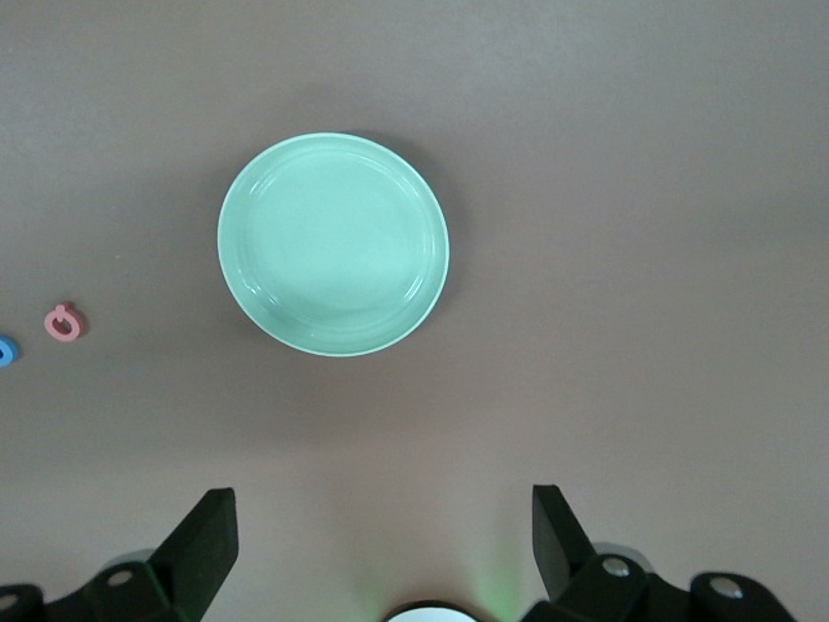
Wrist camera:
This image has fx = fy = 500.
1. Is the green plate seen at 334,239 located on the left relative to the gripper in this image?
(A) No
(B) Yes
(B)
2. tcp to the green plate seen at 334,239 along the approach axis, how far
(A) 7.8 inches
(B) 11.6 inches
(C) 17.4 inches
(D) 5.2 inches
(B)
